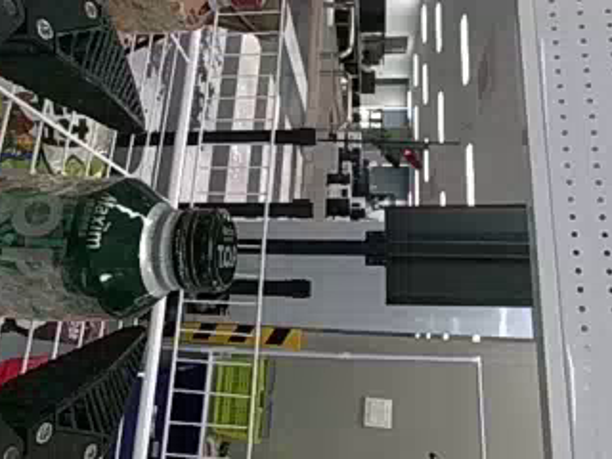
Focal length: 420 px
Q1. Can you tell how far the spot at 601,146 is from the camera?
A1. 14.6 inches

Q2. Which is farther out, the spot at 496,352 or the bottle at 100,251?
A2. the spot at 496,352

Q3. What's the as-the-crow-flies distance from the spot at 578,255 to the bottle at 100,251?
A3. 14.5 inches

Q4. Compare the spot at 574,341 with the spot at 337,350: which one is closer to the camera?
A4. the spot at 574,341

